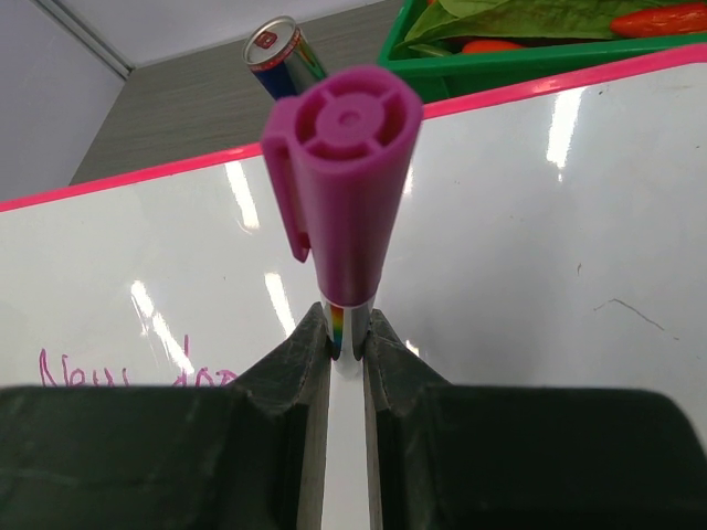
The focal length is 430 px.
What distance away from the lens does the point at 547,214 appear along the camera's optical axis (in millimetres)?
159

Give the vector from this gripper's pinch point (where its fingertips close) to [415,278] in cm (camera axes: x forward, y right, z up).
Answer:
(2.9, 2.8, 1.2)

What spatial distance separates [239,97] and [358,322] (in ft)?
1.801

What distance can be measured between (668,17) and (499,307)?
0.262 m

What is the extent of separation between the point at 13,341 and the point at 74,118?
623mm

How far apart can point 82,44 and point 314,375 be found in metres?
0.909

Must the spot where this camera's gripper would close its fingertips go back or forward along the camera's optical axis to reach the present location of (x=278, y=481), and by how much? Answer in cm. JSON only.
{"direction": "back", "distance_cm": 9.2}

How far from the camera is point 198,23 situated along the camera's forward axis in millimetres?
687

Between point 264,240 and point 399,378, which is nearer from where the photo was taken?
point 399,378

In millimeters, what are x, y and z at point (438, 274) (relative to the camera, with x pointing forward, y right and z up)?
(175, 33, -4)

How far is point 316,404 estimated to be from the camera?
0.257 ft

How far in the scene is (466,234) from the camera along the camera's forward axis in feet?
0.555

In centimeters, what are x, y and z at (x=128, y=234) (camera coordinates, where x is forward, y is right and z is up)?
(22.5, -11.8, 1.6)

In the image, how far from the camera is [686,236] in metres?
0.145

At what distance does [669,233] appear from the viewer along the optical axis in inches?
5.76

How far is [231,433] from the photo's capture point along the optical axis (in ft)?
0.122

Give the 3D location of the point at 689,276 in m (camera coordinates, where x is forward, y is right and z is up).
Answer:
(0.146, 0.114, -0.004)

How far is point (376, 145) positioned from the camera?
0.141 feet

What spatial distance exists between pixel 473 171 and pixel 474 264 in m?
0.036

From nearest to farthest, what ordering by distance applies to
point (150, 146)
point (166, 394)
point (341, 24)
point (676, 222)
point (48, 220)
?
point (166, 394) → point (676, 222) → point (48, 220) → point (341, 24) → point (150, 146)

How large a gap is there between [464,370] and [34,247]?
24.9cm

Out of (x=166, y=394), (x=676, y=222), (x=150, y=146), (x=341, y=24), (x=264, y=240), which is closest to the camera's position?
(x=166, y=394)

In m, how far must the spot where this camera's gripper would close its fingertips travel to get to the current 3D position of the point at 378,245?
0.091

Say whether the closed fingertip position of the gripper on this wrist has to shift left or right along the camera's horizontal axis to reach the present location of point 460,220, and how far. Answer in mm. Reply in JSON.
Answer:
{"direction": "right", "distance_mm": 44}

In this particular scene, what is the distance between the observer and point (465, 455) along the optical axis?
0.031 m

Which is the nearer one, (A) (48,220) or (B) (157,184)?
(B) (157,184)
